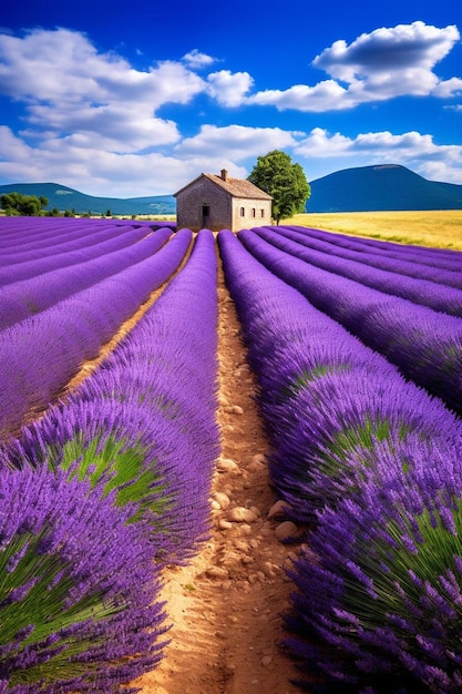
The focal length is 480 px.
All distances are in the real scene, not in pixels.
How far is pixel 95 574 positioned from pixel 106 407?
2.99ft

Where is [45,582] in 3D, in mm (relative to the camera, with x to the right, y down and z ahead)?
(-419, 534, 1086)

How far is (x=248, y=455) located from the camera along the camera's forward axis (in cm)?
309

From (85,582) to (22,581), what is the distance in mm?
136

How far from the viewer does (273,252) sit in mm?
14273

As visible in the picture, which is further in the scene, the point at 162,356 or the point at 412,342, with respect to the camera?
the point at 412,342

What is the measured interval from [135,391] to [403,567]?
150 centimetres

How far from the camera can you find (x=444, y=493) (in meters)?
1.31

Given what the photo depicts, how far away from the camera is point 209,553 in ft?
6.90

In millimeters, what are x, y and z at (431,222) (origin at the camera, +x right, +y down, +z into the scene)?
(16231, -10089, 38781)

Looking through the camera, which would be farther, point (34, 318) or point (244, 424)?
point (34, 318)

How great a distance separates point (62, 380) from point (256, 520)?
7.95 ft

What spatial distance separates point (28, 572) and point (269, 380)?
255cm

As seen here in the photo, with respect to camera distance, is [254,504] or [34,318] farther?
[34,318]

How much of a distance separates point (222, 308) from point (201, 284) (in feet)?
3.11

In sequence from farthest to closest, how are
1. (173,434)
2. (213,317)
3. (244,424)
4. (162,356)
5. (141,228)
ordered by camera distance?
1. (141,228)
2. (213,317)
3. (244,424)
4. (162,356)
5. (173,434)

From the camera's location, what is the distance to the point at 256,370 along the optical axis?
4.60 meters

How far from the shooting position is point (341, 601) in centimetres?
124

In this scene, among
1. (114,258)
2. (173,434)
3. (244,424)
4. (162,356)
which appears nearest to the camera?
(173,434)

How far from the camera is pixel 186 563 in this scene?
1842 mm

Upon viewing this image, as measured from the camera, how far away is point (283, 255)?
12.8 meters

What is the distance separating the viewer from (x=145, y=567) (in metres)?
1.49

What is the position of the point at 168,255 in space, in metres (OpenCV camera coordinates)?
(-1.71, -2.53, 13.24)
